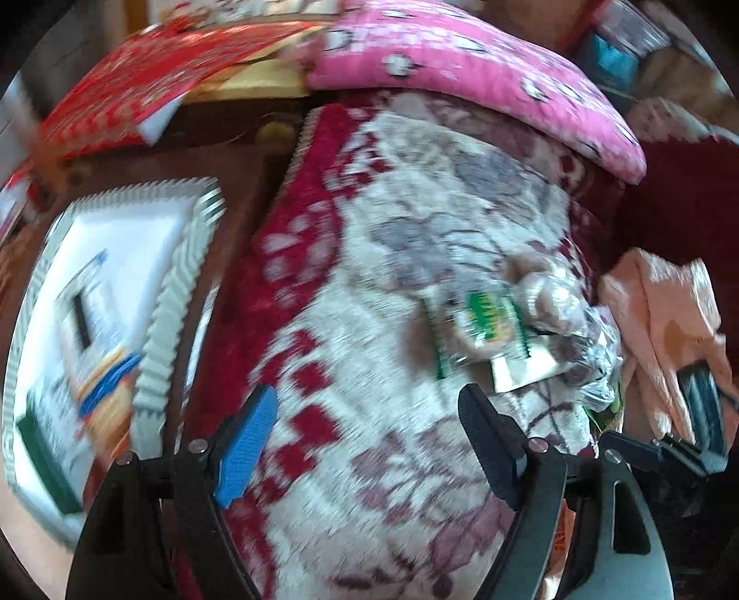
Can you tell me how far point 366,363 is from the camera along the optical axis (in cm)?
19.7

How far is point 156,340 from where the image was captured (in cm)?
14.0

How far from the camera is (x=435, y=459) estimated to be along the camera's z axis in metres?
0.173

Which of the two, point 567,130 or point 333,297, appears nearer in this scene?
point 333,297

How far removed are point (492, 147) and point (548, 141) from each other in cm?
11.1

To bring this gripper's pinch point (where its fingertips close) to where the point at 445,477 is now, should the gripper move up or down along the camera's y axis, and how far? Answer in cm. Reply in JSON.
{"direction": "down", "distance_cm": 8.1}

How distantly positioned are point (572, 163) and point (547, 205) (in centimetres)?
10.4

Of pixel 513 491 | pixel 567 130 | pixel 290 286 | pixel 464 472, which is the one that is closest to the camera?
pixel 513 491

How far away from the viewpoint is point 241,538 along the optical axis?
0.138 m

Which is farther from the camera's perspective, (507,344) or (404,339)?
(404,339)

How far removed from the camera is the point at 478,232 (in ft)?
0.885

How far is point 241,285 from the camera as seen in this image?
8.75 inches

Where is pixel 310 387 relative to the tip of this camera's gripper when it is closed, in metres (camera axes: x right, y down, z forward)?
(-0.040, 0.018, 0.057)

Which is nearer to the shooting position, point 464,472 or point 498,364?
point 464,472

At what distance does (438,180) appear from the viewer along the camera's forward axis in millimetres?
292

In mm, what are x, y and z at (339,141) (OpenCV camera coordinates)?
(-35, -203, 294)

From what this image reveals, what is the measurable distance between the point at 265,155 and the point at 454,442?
33.2cm

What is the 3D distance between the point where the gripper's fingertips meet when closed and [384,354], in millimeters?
71

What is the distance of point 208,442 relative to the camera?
0.071 m

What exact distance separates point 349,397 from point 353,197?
18.7 centimetres

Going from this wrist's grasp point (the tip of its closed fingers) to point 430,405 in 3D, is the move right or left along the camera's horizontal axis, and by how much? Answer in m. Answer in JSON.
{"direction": "right", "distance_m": 0.044}

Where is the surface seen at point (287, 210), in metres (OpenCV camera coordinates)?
(-0.079, -0.099, 0.260)

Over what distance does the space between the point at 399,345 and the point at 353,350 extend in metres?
0.034

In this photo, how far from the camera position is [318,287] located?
0.216 m

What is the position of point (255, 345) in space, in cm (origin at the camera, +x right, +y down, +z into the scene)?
(-8.5, 2.6, 20.0)

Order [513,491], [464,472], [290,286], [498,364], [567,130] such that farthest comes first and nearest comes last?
[567,130], [290,286], [498,364], [464,472], [513,491]

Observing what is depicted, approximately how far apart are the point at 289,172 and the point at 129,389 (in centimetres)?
27.9
